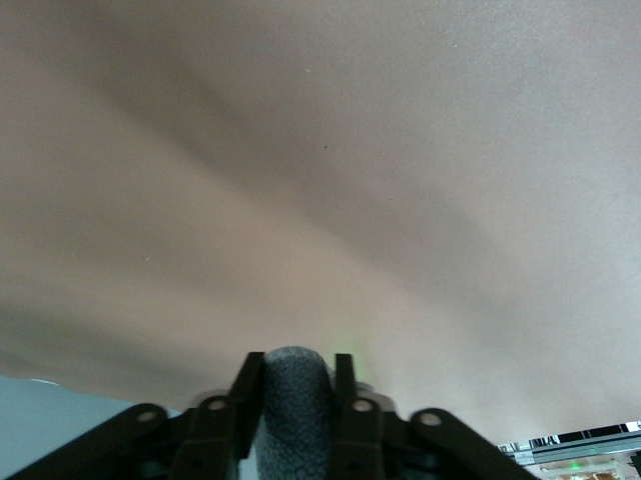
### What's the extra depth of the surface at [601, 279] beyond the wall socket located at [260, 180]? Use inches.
not visible

